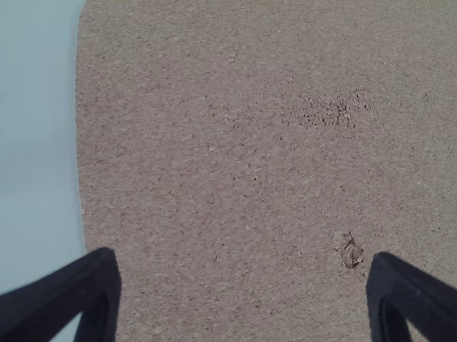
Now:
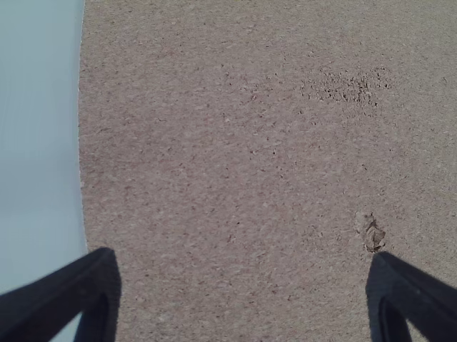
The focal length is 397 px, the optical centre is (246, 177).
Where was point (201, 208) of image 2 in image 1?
[189, 232]
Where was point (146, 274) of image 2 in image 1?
[142, 292]
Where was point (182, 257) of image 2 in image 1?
[173, 276]
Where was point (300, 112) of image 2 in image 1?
[280, 138]
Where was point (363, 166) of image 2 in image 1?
[341, 187]
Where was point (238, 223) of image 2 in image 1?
[222, 245]
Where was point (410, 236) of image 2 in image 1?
[389, 251]
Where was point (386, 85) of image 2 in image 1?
[365, 106]
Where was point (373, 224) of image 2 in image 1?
[352, 242]
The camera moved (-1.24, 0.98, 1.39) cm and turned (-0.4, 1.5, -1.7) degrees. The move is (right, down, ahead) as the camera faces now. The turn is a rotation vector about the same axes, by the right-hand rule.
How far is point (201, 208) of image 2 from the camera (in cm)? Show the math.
Same point in image 1: (189, 232)
Lens distortion: small
With the camera's turn undone = (189, 232) rotated by (0.4, -1.5, 1.7) degrees = (177, 228)
Disparity in x = 177 - 201 = -24 px
Pixels from centre = 177 - 246 = -69 px
Depth = (focal length * move right - pixels from centre * move ahead) / disparity = (397 * (-1.24) - (-69) * 1.39) / (-24) = (-492.28 - (-95.91)) / (-24) = -396.37 / (-24) = 16.5 cm
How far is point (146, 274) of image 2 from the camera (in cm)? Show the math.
Same point in image 1: (142, 292)
Lens distortion: too large to triangulate
Depth by eye ~ 14.7 cm
